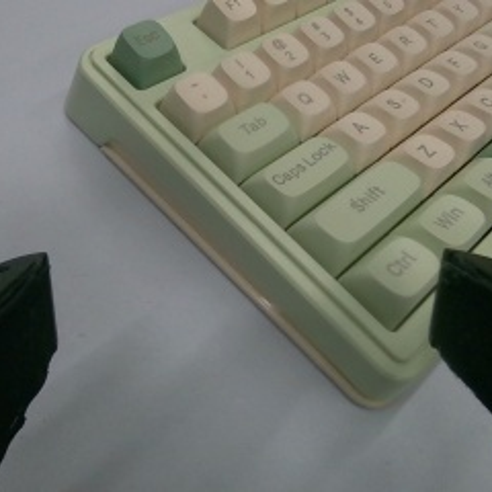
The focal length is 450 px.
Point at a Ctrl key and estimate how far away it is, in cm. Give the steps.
Pixel: (390, 279)
Edge pixels: (372, 252), (420, 300)
Span in pixels = √((420 - 372)² + (300 - 252)²) = 68 px
True span ≈ 1.6 cm
Distance = focal length · true span / span in pixels = 450 · 1.6 / 68 = 10.6 cm
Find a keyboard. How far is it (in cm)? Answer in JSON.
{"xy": [351, 138], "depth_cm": 13.4}
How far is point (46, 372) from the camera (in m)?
0.085
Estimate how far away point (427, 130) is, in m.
0.141
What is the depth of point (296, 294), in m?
0.116
